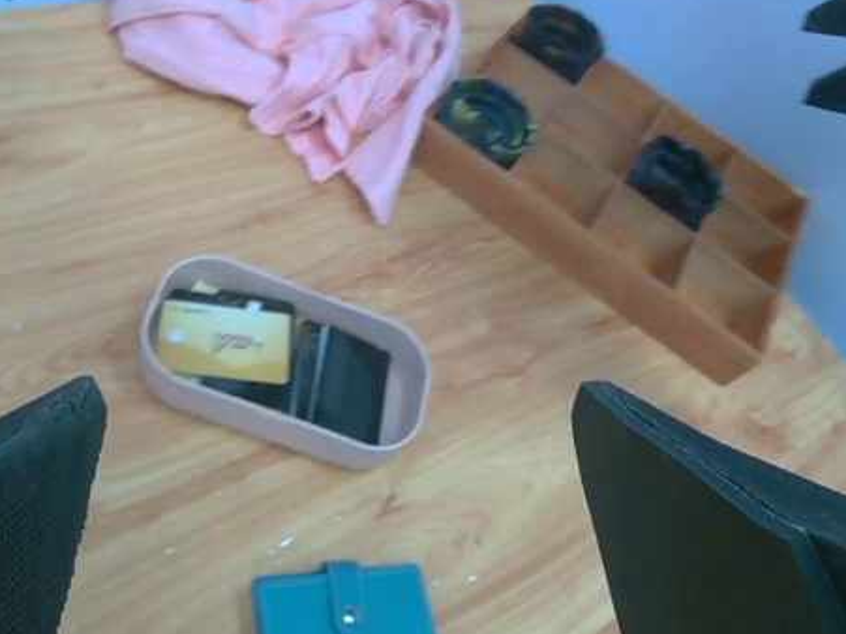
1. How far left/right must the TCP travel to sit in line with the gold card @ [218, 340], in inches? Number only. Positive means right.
-3.3
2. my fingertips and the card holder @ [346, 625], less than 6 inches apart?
no
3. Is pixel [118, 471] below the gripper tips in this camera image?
yes
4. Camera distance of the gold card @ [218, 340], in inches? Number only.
21.1
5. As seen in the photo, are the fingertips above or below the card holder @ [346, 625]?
above
